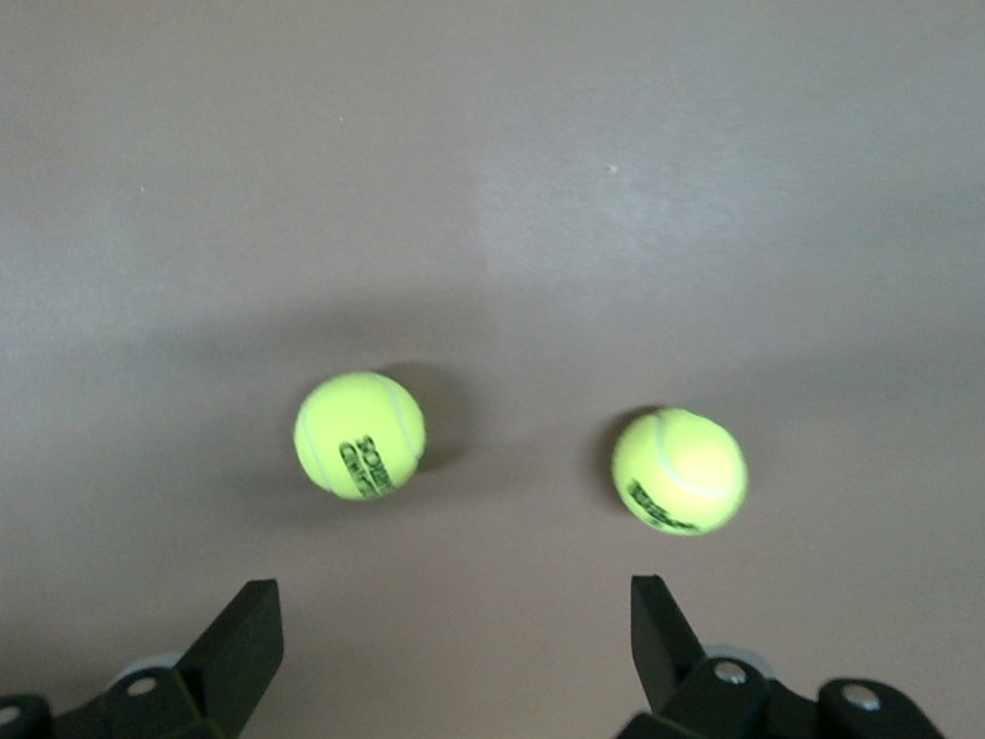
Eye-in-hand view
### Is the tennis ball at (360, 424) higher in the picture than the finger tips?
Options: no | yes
yes

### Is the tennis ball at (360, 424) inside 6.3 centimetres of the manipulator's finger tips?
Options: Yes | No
No

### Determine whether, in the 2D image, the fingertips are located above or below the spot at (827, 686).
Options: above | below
above

